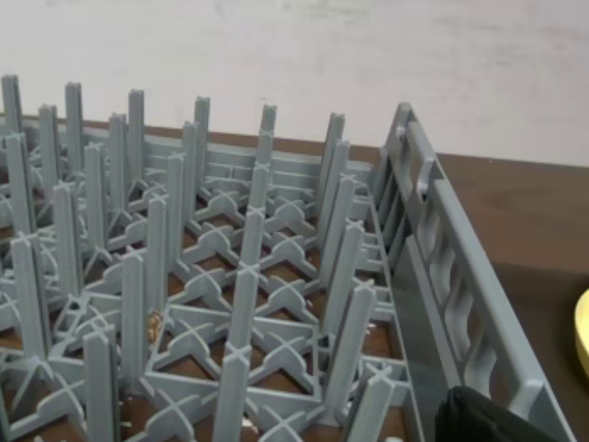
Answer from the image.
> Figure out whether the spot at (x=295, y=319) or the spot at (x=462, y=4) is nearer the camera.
That would be the spot at (x=295, y=319).
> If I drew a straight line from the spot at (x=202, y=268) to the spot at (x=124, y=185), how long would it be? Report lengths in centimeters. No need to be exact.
Close to 9 cm.
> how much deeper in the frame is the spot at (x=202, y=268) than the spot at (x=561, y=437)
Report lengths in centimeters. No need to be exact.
The spot at (x=202, y=268) is 20 cm farther back.
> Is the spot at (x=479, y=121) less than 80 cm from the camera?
yes
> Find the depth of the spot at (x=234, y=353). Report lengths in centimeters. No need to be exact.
20 cm, roughly.
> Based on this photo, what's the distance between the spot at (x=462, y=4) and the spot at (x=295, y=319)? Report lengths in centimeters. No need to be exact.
approx 38 cm
